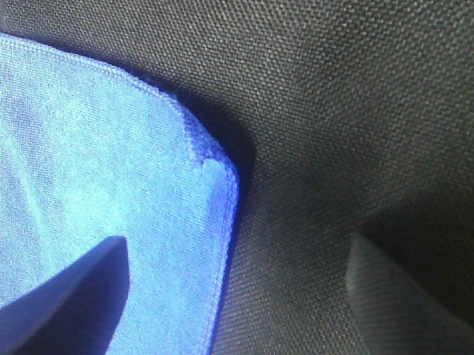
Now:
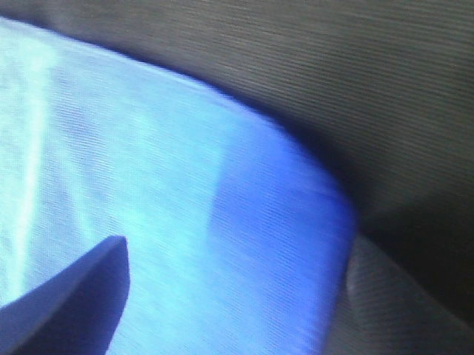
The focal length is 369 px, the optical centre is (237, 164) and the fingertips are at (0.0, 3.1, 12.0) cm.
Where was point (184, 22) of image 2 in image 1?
[111, 15]
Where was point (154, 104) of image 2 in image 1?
[84, 91]
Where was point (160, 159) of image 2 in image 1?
[93, 141]
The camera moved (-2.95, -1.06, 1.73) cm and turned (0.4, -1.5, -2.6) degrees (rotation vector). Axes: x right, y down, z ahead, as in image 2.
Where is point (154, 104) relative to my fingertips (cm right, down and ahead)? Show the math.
In image 1: (84, 91)
Lens distortion: small
Corrected for the turn = (84, 91) rotated by (-0.4, 1.5, 2.6) degrees = (99, 88)
Disparity in x = 99 - 154 = -55 px
Pixels from centre = 99 - 237 = -138 px
Depth = (focal length * move right - pixels from centre * move ahead) / disparity = (369 * (-2.95) - (-138) * 1.73) / (-55) = (-1088.55 - (-238.74)) / (-55) = -849.81 / (-55) = 15.5 cm
Right of the camera = (x - centre x) * depth / focal length = (154 - 237) * 15.5 / 369 = -3.5 cm
Down from the camera = (y - centre y) * depth / focal length = (104 - 164) * 15.5 / 369 = -2.5 cm
Offset = (right, down, depth) - fingertips = (-3.5, -2.5, 15.5) - (0.0, 3.1, 12.0) = (-3.5, -5.6, 3.5) cm
Between the fingers? no
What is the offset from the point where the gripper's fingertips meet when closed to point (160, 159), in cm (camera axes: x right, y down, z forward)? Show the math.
In image 1: (93, 141)
Lens distortion: small
Corrected for the turn = (93, 141) rotated by (-0.4, 1.5, 2.6) degrees = (105, 138)
Disparity in x = 105 - 160 = -55 px
Pixels from centre = 105 - 237 = -132 px
Depth = (focal length * move right - pixels from centre * move ahead) / disparity = (369 * (-2.95) - (-132) * 1.73) / (-55) = (-1088.55 - (-228.36)) / (-55) = -860.19 / (-55) = 15.6 cm
Right of the camera = (x - centre x) * depth / focal length = (160 - 237) * 15.6 / 369 = -3.3 cm
Down from the camera = (y - centre y) * depth / focal length = (159 - 164) * 15.6 / 369 = -0.2 cm
Offset = (right, down, depth) - fingertips = (-3.3, -0.2, 15.6) - (0.0, 3.1, 12.0) = (-3.3, -3.3, 3.6) cm
Between the fingers? no
